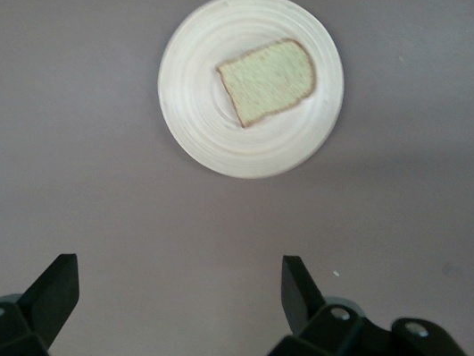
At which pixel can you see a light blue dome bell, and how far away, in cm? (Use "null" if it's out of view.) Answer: null
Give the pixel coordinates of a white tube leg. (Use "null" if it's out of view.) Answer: null
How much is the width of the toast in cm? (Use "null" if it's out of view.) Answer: 15 cm
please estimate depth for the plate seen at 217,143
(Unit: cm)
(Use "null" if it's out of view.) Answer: 62 cm
